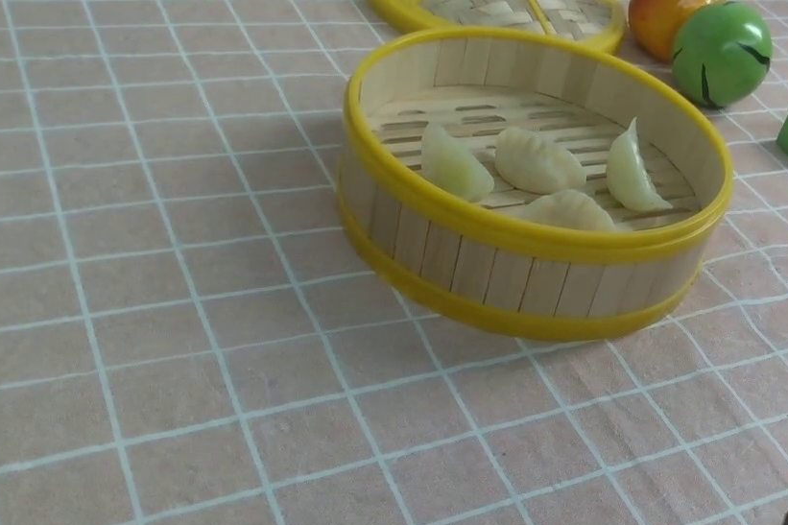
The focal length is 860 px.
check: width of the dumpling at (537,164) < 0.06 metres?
yes
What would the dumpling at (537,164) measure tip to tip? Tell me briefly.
Lengthwise, the dumpling at (537,164) comes in at around 0.054 metres.
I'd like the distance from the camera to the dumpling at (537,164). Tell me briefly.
The depth at the dumpling at (537,164) is 0.488 metres.
